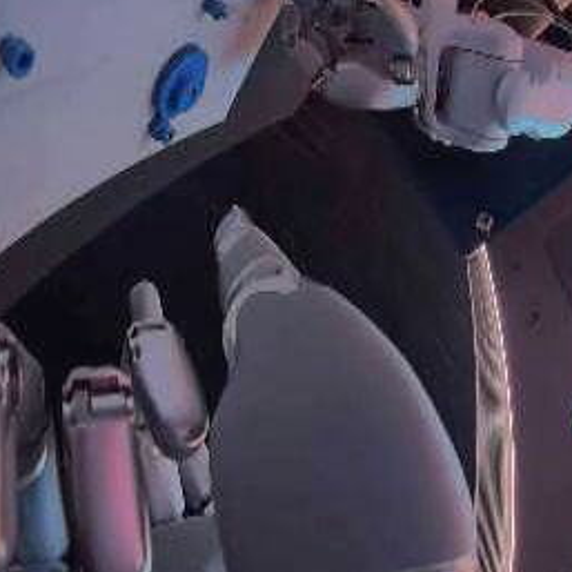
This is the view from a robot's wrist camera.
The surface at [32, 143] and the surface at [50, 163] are 2.8cm apart.
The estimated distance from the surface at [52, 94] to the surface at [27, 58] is 5.2cm.
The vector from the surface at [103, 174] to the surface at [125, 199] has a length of 9.1cm.
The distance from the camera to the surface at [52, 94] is 12.9cm.
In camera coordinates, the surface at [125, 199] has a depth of 32.4cm.
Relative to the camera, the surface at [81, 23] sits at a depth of 11.5cm.
